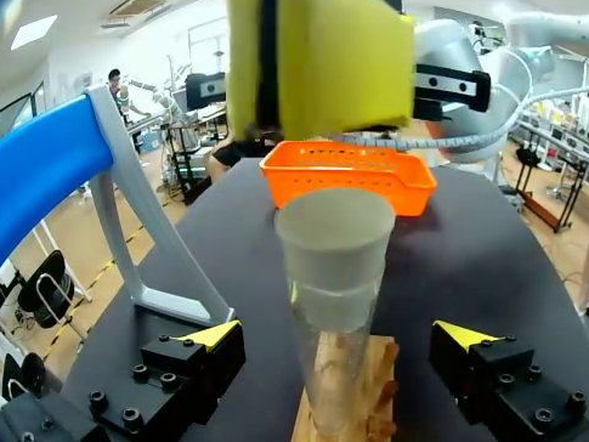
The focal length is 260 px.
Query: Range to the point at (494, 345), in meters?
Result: Approximately 0.061 meters
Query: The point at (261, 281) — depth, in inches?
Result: Approximately 13.3 inches
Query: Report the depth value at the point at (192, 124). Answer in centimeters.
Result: Approximately 164.5 centimeters
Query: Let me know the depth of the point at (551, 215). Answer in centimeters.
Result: Approximately 136.8 centimeters
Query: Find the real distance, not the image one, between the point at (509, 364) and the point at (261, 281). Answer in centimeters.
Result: Approximately 31.0 centimeters
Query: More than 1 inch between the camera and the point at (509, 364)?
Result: Yes
